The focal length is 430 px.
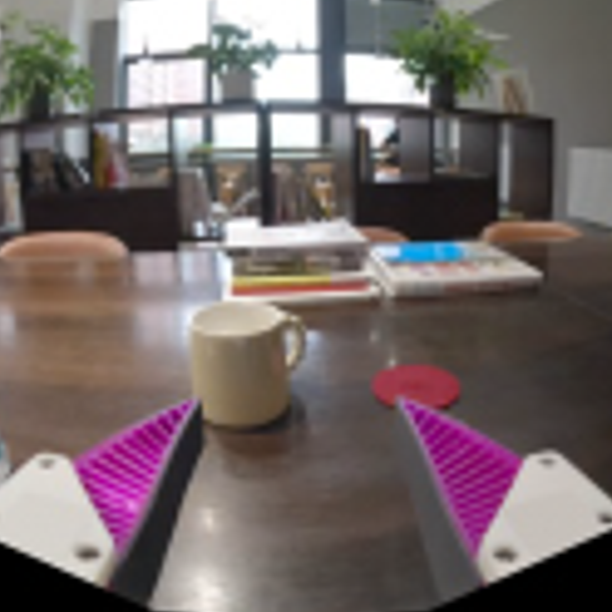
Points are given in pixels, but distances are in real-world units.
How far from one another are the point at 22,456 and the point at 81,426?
6.8cm

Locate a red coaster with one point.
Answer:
[421, 392]

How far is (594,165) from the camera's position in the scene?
3.28 meters

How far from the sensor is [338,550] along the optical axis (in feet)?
0.78

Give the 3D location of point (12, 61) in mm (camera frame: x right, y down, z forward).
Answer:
(-1408, -1093, 1438)

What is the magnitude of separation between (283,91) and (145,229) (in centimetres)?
465.9

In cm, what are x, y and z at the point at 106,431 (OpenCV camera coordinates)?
(-17.3, 11.7, 34.2)

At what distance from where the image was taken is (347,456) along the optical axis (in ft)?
1.08

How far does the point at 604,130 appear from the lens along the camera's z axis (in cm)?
310.4

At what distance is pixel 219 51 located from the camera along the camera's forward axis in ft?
5.47

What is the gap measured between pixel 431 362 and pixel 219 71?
1.72 meters

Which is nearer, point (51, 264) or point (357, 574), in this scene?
point (357, 574)

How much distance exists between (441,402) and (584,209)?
164.48 inches

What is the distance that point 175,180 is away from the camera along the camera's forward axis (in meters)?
1.62

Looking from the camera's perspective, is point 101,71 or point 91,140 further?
point 101,71

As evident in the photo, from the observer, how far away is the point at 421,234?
186.8 centimetres

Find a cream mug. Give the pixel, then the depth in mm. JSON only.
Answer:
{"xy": [249, 362], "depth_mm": 346}

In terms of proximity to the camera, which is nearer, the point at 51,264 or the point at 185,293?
the point at 185,293

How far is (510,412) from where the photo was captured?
365 millimetres

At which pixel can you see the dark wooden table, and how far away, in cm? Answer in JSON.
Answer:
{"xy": [37, 352], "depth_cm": 46.6}
